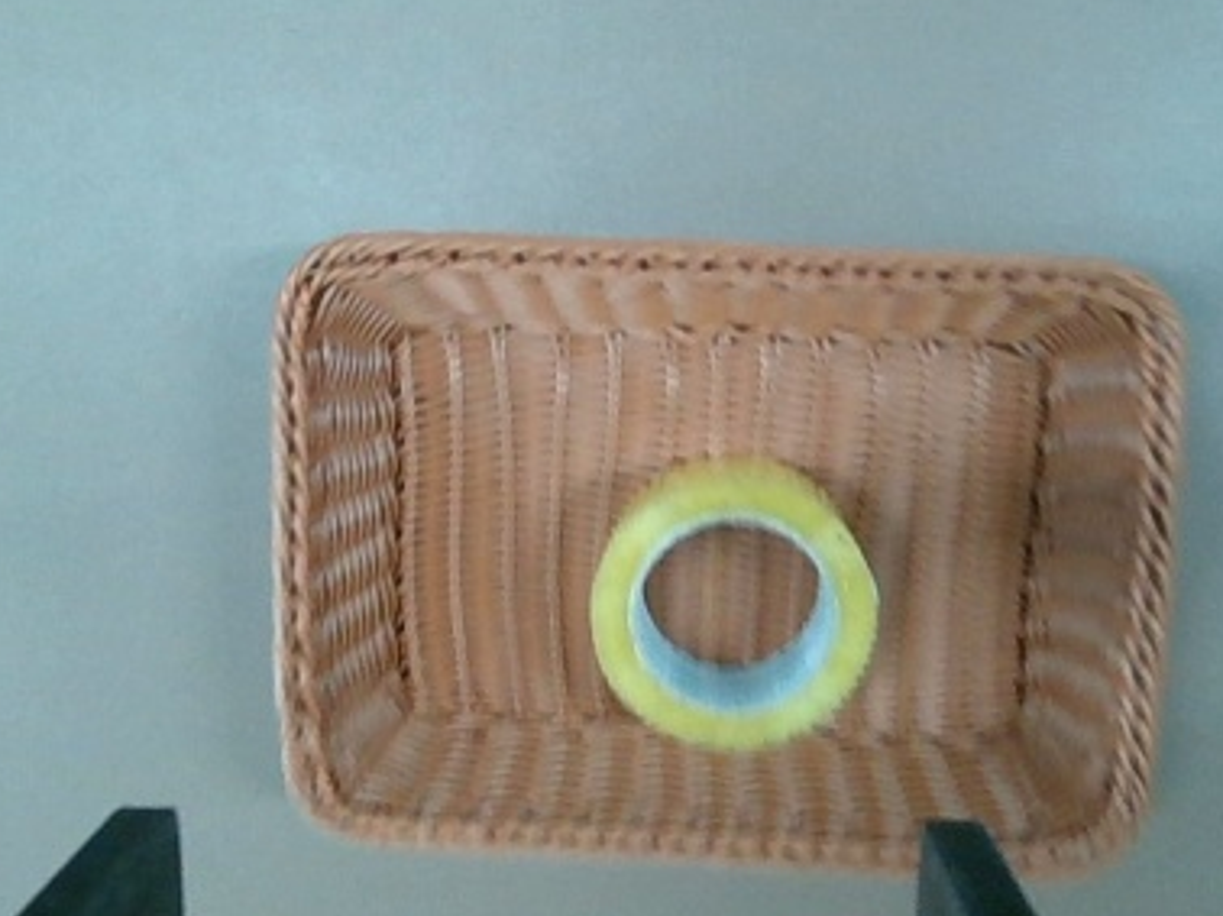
The direct distance between the tape located at [697, 700] and the basket located at [480, 393] works out to 16 cm.
The overall length of the basket works out to 34 cm.
The real width of the basket is roughly 24 cm.
The depth of the basket is 54 cm.
